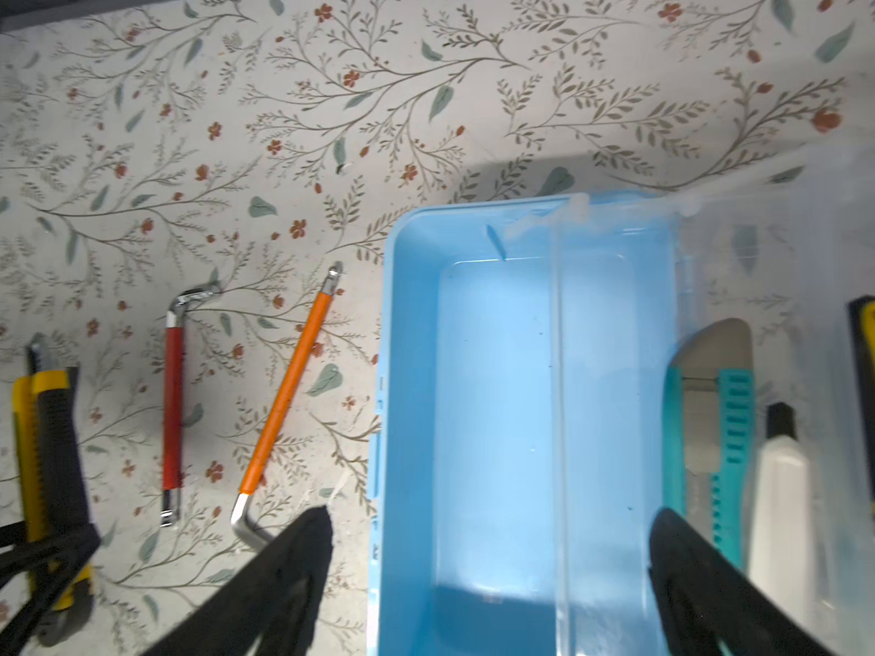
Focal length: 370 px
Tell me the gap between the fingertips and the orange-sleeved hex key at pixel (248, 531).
About 11.4 in
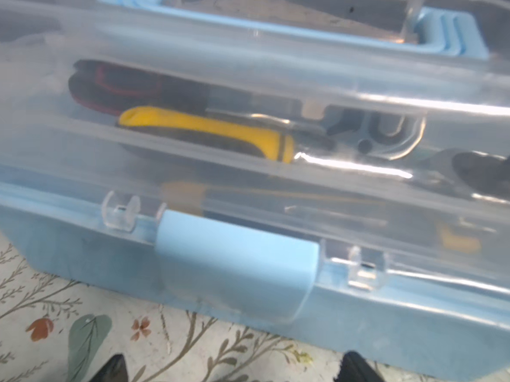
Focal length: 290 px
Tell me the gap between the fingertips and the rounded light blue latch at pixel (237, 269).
About 1.3 in
